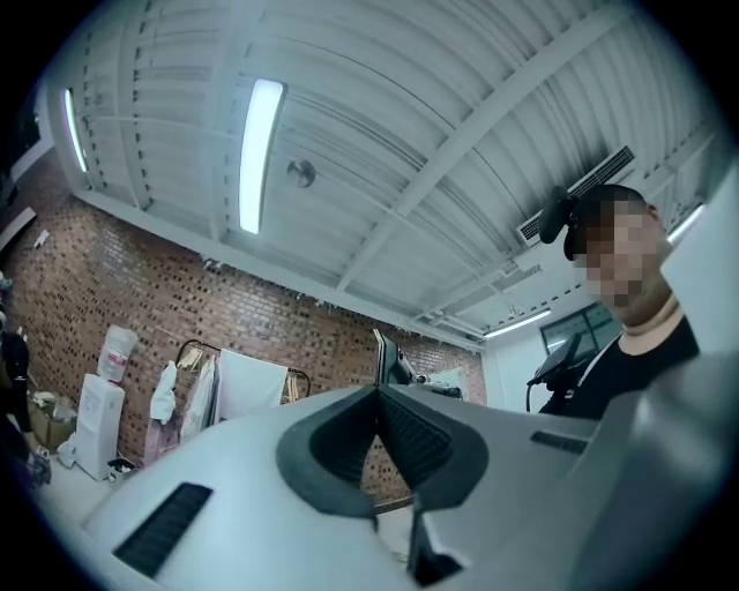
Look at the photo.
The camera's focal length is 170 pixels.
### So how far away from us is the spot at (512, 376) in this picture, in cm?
279.6 centimeters

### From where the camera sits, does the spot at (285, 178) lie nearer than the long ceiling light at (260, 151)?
no

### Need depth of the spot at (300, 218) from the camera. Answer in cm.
168.7 centimeters

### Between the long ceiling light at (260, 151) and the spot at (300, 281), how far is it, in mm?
1528 millimeters

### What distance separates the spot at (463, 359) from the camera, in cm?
320.6 centimeters

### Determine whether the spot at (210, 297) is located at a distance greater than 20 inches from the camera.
yes

